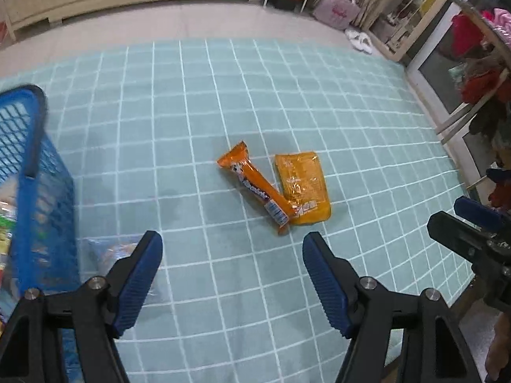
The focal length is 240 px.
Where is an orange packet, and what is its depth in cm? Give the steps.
Position in the image: (281, 210)
Opposite edges: (229, 151), (286, 223)
Apparent span = sqrt((286 - 229)**2 + (223 - 151)**2) = 92 px
Actual span ~ 10.6 cm
Depth = focal length * actual span / apparent span = 240 * 10.6 / 92 = 27.7 cm
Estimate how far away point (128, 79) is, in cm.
33.4
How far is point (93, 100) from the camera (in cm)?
30.9
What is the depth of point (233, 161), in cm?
27.8
